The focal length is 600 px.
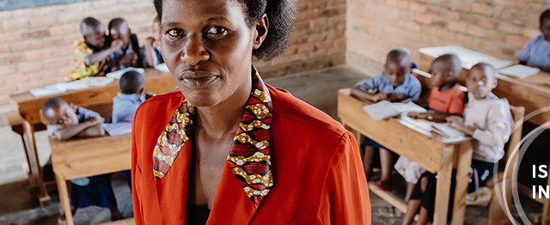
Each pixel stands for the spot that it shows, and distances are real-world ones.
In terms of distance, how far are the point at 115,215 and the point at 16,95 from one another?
3.94ft

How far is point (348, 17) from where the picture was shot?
7181 mm

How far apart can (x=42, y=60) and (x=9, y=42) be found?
361mm

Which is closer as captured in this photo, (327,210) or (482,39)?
(327,210)

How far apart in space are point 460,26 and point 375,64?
4.51 feet

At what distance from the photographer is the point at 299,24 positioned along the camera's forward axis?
6950 mm

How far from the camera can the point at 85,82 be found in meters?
4.44

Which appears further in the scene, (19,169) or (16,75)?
(16,75)

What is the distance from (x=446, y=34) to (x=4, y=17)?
167 inches

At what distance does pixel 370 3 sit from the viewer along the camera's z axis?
6.76 m

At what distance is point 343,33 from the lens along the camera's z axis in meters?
7.25

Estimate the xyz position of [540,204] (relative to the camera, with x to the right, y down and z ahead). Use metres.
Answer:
(1.74, 0.61, 4.08)

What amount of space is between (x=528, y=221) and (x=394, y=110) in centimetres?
109

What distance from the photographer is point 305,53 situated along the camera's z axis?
278 inches

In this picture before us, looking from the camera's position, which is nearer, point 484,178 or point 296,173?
point 296,173

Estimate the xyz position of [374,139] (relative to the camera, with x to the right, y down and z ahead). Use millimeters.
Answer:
(640, 176, 3939)

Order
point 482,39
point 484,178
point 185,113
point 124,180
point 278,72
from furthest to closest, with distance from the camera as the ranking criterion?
point 278,72 > point 482,39 > point 124,180 > point 484,178 > point 185,113

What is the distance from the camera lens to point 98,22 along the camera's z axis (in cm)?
487

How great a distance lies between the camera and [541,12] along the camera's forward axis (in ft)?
15.8

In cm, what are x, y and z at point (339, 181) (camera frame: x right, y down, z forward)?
(13, 14, 119)

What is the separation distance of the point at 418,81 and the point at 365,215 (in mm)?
3087

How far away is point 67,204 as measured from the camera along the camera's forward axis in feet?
11.7

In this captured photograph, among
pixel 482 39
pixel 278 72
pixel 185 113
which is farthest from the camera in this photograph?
pixel 278 72
